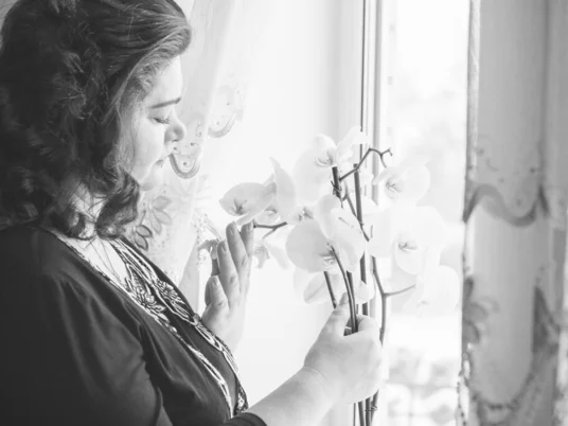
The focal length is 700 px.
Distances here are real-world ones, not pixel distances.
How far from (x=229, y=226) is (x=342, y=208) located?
0.82 feet

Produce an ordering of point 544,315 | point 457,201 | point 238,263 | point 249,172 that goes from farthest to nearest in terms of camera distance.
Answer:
1. point 249,172
2. point 457,201
3. point 238,263
4. point 544,315

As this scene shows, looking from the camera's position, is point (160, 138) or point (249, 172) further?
point (249, 172)

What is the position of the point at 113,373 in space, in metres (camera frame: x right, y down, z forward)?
(-0.20, 0.18, 0.81)

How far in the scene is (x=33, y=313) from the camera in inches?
31.1

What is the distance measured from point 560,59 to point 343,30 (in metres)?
0.91

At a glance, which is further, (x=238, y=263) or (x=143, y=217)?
(x=143, y=217)

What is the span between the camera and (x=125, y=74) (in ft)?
2.97

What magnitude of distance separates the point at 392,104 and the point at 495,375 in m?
0.85

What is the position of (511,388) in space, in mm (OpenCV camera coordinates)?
(260, 200, 796)

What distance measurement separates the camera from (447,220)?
142 centimetres

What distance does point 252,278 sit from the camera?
1649 mm

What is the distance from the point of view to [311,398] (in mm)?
890

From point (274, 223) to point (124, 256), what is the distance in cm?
24

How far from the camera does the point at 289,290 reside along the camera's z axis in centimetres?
167

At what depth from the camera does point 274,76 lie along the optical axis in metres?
1.63

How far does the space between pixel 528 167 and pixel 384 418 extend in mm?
904

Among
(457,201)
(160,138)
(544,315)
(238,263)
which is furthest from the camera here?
(457,201)

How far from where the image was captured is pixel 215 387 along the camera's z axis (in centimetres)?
97

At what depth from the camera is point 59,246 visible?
2.83 feet

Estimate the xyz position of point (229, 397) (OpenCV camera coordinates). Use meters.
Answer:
(-0.08, 0.27, 1.00)

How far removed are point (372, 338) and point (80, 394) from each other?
14.8 inches
